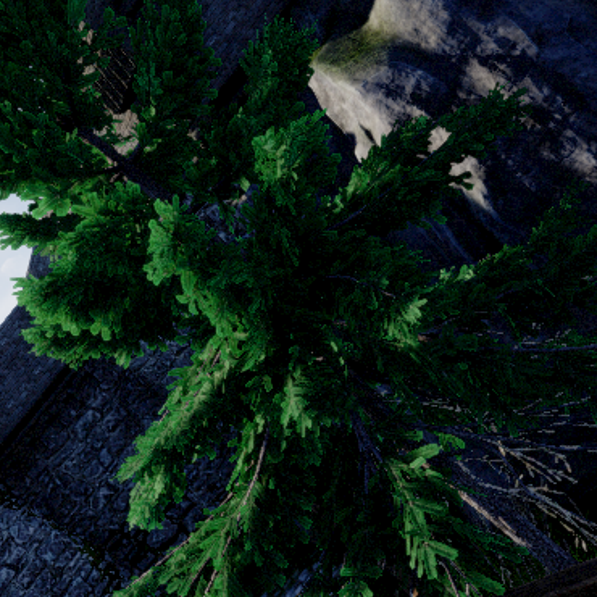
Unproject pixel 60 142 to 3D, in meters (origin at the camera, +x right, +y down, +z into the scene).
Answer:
(-2.02, -1.32, 4.09)

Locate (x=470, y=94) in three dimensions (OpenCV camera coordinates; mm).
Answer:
(2249, -2770, 7407)

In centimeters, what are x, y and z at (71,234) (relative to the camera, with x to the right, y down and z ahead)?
(-148, -42, 316)

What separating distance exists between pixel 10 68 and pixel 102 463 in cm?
1574

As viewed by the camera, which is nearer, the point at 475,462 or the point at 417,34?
the point at 417,34

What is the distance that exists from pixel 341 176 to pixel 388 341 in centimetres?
552

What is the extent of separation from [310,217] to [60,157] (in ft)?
8.11

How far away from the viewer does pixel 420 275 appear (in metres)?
3.22

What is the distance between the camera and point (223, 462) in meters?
16.5

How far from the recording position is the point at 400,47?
25.6 feet

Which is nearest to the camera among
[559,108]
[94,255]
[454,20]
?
[94,255]

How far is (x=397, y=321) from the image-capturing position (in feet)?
9.82

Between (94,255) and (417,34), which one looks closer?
(94,255)

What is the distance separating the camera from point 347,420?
173 inches

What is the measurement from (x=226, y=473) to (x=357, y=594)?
1357cm

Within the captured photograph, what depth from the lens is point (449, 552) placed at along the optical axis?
326 centimetres

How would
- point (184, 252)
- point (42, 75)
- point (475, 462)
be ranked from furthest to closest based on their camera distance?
point (475, 462) → point (42, 75) → point (184, 252)

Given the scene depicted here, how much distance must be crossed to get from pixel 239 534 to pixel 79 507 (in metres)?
15.9

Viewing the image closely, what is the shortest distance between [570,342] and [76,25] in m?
6.11

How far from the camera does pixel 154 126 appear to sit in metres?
4.91

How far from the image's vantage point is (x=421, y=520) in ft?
11.9

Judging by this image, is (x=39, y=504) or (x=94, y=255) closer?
(x=94, y=255)

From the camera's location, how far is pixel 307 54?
452cm
